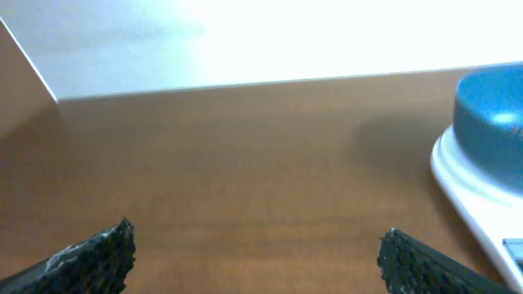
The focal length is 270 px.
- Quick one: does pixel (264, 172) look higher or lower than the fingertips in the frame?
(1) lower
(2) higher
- 2
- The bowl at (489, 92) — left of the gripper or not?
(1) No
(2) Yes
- 1
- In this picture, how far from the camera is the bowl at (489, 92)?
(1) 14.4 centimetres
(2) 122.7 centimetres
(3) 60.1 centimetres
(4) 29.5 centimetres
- 4
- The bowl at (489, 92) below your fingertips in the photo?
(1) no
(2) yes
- 1
